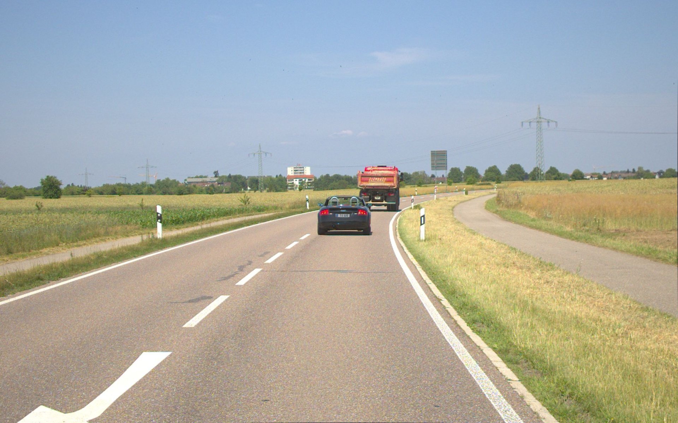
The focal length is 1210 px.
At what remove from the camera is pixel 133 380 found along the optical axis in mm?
9563

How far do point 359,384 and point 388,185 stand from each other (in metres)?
68.5

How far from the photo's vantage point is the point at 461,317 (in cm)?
1455

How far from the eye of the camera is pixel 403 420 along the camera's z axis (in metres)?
7.99

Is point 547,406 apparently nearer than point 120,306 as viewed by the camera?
Yes

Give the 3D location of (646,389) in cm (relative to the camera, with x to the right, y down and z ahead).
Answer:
(230, 135, 899)

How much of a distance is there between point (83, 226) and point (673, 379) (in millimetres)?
42647

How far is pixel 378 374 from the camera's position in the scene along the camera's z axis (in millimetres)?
10009

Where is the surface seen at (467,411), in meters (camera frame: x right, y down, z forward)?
(0.90, 1.40, 8.35)

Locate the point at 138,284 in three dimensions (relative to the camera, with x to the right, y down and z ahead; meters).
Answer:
(-3.06, 1.19, 18.71)

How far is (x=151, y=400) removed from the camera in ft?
28.5

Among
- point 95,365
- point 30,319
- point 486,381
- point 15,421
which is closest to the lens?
point 15,421

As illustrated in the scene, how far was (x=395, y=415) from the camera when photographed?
8.22m

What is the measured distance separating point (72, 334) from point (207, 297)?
4281 mm

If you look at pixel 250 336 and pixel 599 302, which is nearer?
pixel 250 336

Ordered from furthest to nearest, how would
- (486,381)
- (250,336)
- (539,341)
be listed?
(250,336)
(539,341)
(486,381)

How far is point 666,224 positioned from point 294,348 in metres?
40.2

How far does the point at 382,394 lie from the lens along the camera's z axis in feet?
29.8

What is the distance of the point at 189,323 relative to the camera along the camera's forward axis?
13548 millimetres

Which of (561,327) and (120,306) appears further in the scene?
(120,306)

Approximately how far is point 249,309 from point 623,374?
6.46 m

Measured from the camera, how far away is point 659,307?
17325 millimetres

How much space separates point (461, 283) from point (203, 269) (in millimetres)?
5844
